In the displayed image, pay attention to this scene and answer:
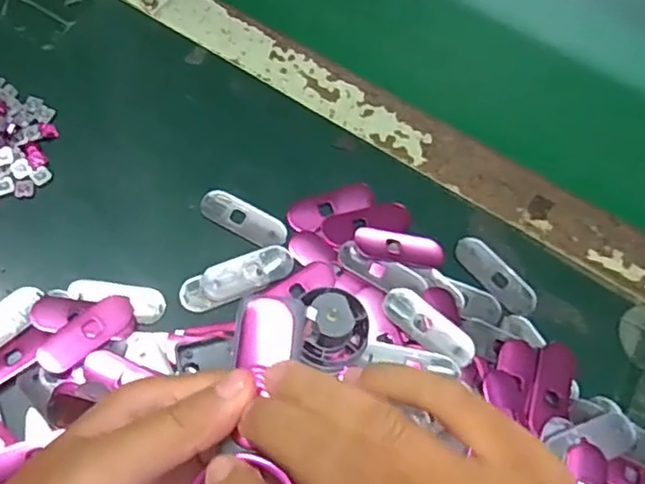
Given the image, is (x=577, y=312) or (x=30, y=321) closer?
(x=30, y=321)

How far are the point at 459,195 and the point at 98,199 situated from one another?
0.669 ft

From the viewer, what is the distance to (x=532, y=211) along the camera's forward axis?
38.3cm

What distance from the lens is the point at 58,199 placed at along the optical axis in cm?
33.4

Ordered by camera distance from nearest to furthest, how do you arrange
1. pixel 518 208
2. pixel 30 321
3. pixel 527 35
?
1. pixel 30 321
2. pixel 518 208
3. pixel 527 35

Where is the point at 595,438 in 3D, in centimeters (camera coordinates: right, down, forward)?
(12.7, 9.2, 32.6)

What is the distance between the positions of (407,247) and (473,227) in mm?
43

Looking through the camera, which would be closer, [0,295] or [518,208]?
[0,295]

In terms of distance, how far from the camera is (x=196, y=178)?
352mm

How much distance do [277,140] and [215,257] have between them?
0.084 meters

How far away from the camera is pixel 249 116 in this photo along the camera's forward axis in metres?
0.377

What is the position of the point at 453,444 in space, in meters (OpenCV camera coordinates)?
(0.034, 0.053, 0.175)

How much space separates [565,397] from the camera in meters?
0.334

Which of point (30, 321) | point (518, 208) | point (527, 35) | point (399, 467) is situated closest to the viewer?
point (399, 467)

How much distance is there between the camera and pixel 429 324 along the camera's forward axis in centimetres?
33.2

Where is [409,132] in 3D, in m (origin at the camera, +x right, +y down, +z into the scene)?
(0.051, -0.066, 0.393)

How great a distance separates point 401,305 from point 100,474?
186 millimetres

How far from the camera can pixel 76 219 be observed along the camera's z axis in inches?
13.00

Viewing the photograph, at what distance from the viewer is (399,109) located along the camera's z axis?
400 mm

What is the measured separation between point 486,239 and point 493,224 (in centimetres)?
1.2

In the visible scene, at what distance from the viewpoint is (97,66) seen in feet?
1.225

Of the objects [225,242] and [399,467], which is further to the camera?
[225,242]

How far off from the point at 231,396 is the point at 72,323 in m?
0.136
